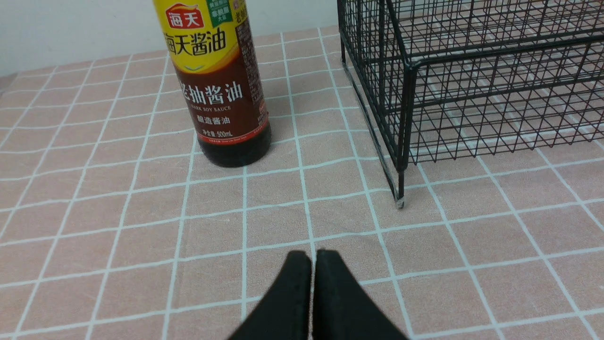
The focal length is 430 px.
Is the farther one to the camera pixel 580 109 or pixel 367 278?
pixel 580 109

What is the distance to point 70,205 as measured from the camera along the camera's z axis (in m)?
0.365

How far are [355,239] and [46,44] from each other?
0.476m

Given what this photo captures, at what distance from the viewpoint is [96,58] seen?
1.840 ft

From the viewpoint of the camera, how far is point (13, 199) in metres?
0.376

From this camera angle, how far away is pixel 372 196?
1.138 ft

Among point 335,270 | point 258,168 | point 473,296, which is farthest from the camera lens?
point 258,168

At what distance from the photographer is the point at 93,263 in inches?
12.58

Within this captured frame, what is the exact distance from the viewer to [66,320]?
0.286 metres

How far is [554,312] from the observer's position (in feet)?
0.870

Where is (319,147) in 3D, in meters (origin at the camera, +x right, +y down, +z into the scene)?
(0.014, -0.026, 0.397)

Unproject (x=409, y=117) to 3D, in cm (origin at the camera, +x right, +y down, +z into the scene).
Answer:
(6.8, -3.7, 27.2)

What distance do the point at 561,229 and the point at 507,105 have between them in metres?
0.122

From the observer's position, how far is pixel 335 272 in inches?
3.92

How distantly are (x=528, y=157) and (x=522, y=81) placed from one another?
0.100 m

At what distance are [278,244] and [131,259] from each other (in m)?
0.110

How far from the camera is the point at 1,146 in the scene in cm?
43.4

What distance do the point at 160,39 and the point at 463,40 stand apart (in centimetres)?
38.2

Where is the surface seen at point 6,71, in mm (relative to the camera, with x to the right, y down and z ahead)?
(-387, -135, 555)

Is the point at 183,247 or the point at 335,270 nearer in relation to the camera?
the point at 335,270

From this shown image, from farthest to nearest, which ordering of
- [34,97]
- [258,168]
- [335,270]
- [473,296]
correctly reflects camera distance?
[34,97] → [258,168] → [473,296] → [335,270]

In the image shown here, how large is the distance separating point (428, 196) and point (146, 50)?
1.373 ft

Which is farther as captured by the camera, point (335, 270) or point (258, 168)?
point (258, 168)
